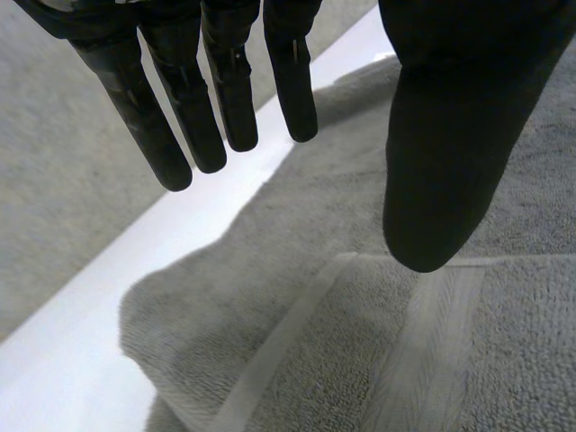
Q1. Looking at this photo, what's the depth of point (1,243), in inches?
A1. 20.3 inches

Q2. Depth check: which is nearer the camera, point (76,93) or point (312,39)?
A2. point (76,93)

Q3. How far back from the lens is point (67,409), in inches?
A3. 12.7 inches

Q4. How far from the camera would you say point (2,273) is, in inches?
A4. 20.5 inches

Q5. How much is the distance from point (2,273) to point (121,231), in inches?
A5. 6.8 inches

